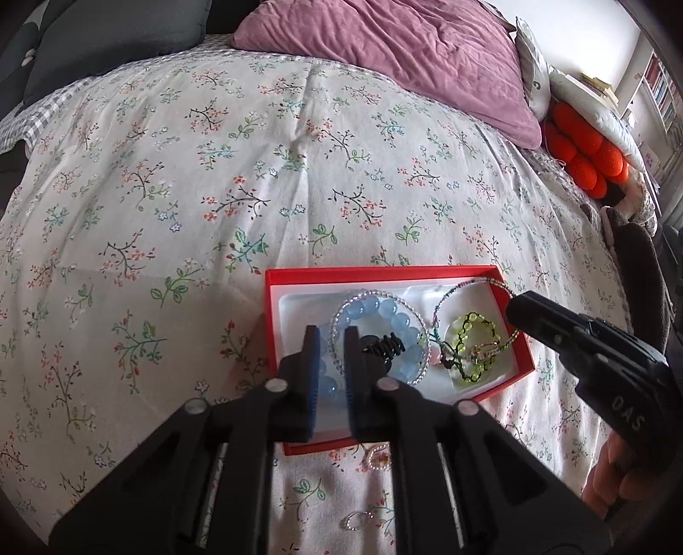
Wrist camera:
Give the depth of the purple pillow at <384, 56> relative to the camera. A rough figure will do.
401 millimetres.
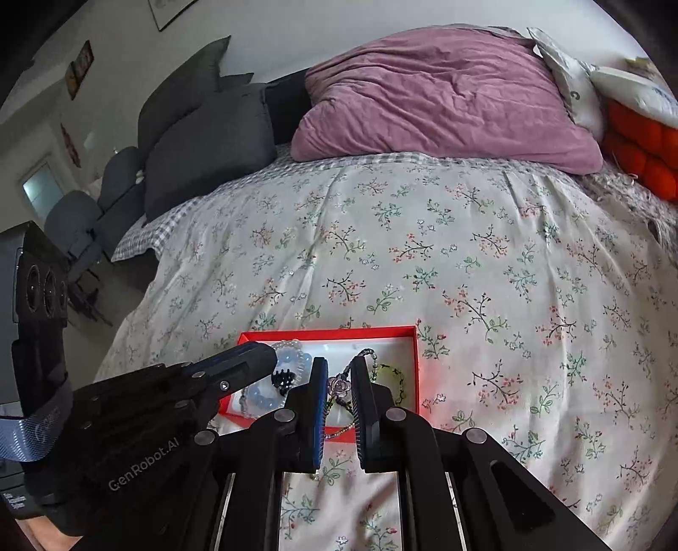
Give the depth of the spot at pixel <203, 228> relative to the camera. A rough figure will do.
562 millimetres.
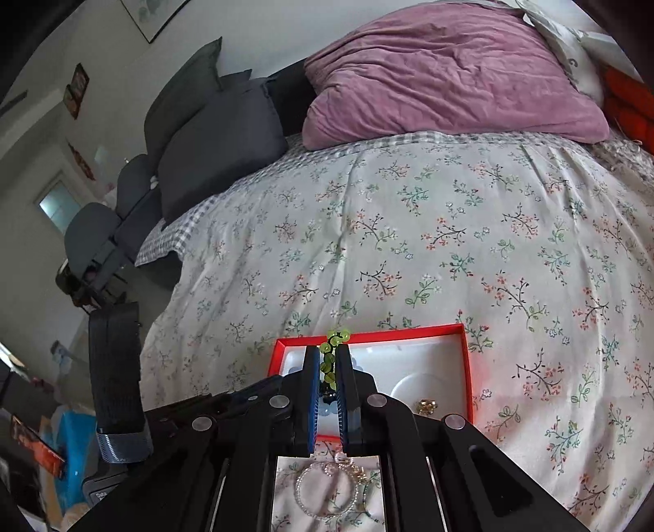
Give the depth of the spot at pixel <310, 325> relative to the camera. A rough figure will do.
308 millimetres.
